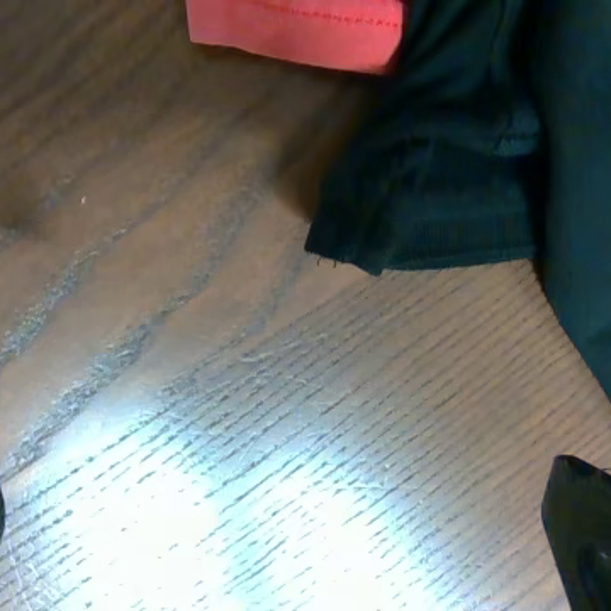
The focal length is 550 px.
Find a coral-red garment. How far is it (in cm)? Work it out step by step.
Pixel: (338, 34)
Endpoints: (190, 36), (399, 36)
Size in pixels = 399 - 190 = 209 px
Real size: about 5.4 cm
Distance from the camera = focal length * real size / size in pixels = 550 * 5.4 / 209 = 14.2 cm
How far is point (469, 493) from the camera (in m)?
0.194
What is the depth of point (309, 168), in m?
0.161
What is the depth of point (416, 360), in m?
0.180
